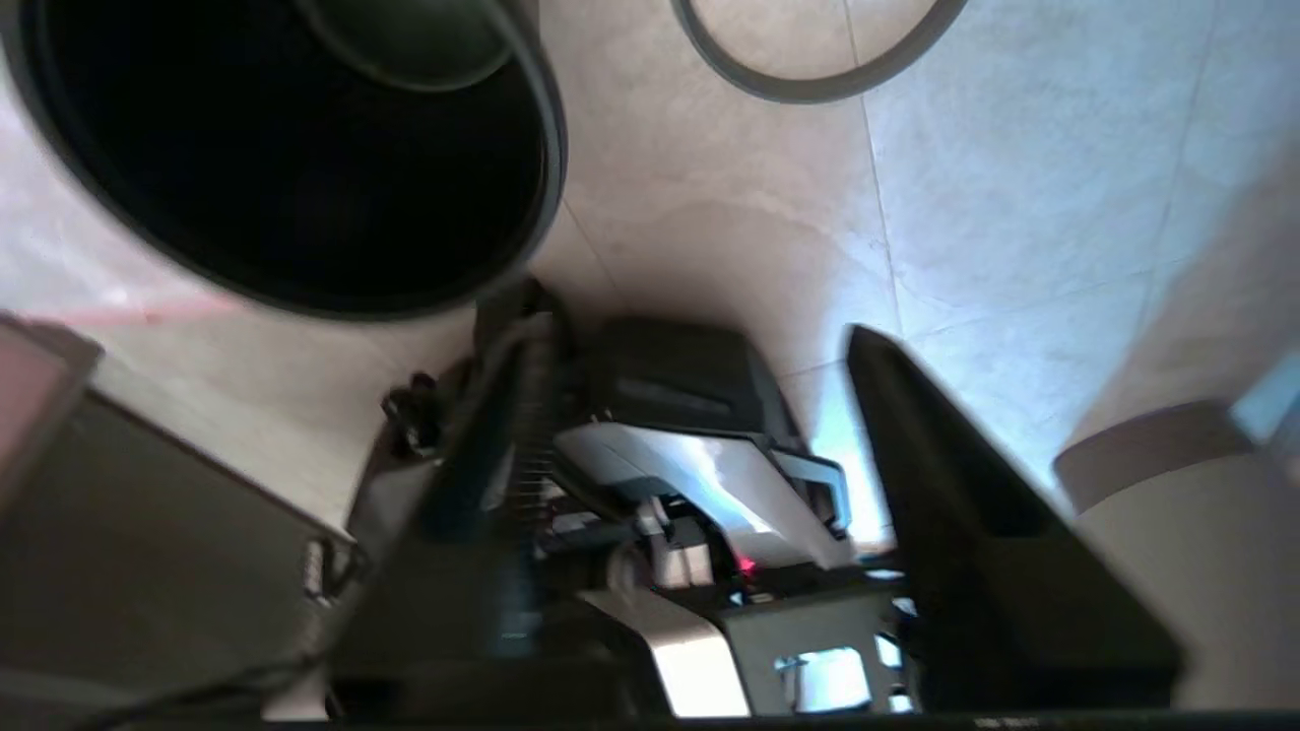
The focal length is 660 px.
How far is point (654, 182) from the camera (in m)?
0.664
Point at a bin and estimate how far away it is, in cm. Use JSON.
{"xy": [306, 152], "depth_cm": 47.5}
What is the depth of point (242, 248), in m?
0.404
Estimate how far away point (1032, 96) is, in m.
0.628
